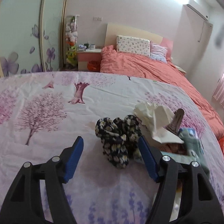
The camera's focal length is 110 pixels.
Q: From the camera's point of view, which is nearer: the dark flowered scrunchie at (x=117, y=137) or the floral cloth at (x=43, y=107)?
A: the dark flowered scrunchie
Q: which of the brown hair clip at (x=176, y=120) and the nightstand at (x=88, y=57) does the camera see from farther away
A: the nightstand
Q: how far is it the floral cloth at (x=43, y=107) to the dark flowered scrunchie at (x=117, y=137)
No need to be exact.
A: 0.2 metres
